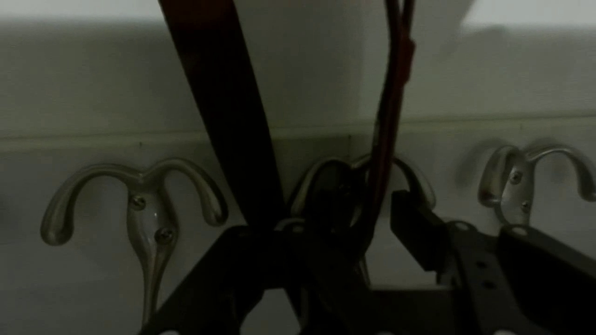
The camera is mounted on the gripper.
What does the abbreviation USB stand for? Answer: Universal Serial Bus
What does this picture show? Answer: It is a dim close-up of metal double hooks on a pale board, with straps hanging at the middle one and dark gripper fingers in front.
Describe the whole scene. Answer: Three metal hooks, each with curved prongs, are screwed to a pale board on a wall, in dim light. A wide dark strap and a thinner reddish one hang down by the middle hook. The dark jointed fingers of a gripper reach in from the bottom of the view.
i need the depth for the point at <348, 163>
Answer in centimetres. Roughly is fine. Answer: 16
